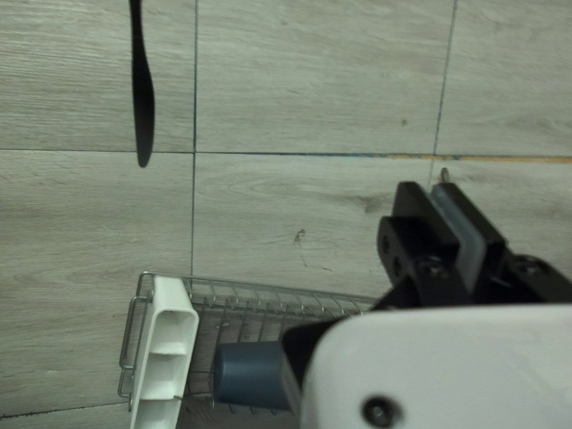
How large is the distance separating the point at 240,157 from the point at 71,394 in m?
0.34

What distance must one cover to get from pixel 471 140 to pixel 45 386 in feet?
1.98

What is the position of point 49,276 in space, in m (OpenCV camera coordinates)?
(-0.256, 0.068, 0.447)

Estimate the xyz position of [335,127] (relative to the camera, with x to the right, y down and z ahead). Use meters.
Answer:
(0.057, -0.103, 0.510)

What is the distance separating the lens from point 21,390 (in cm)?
46.5

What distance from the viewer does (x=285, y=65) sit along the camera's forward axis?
47.3 cm

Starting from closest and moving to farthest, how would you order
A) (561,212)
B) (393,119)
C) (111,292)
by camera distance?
(111,292) → (393,119) → (561,212)

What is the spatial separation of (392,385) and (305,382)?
0.02 m

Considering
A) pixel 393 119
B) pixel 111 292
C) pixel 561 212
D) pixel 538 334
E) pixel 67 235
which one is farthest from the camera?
pixel 561 212

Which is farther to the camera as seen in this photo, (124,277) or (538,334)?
(124,277)

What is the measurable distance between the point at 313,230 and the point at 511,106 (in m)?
0.31

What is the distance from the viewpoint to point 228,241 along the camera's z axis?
1.650ft

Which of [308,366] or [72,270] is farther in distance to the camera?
[72,270]

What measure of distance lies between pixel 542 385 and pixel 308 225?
460 mm

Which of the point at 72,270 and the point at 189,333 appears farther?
the point at 72,270

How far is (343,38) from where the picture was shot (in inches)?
19.15

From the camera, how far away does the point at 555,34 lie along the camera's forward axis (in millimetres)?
574

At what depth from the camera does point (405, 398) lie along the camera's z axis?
70 millimetres

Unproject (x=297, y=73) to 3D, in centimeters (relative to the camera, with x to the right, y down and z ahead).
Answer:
(1.3, -15.8, 48.0)

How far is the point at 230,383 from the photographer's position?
18.12 inches

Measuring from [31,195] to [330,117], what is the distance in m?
0.34

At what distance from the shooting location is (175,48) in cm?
43.3

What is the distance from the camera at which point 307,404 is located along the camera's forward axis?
7.8cm
